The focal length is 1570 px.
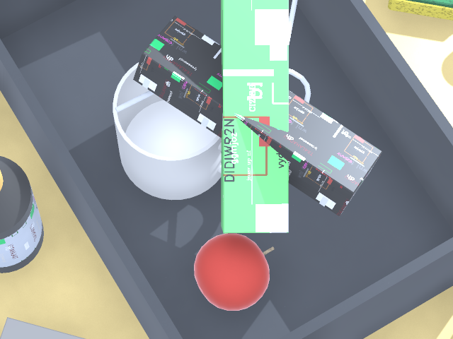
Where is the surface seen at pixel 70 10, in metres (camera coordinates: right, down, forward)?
(-0.131, -0.134, 1.318)

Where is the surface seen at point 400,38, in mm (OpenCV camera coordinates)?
(146, -110, 1313)

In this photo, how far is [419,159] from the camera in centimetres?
123.4

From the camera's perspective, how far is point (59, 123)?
1.28m

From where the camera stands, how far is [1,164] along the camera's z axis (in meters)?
1.16

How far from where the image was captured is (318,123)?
1157 mm

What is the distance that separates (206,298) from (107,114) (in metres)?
0.18

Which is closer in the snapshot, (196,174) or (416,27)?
(196,174)

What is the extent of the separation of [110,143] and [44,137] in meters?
0.12

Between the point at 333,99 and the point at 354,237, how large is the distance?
4.78 inches

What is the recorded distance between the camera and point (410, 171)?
1.27 m

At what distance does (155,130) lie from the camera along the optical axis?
1274mm

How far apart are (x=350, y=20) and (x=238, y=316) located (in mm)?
247

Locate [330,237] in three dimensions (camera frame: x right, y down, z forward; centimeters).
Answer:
(8.2, 5.4, 124.5)

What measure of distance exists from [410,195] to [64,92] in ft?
0.97

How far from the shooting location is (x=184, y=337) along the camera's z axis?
1.22 metres

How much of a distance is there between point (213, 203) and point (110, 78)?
0.14 metres

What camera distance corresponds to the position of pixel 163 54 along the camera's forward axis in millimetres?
1155

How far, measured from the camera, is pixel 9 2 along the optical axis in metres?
1.26
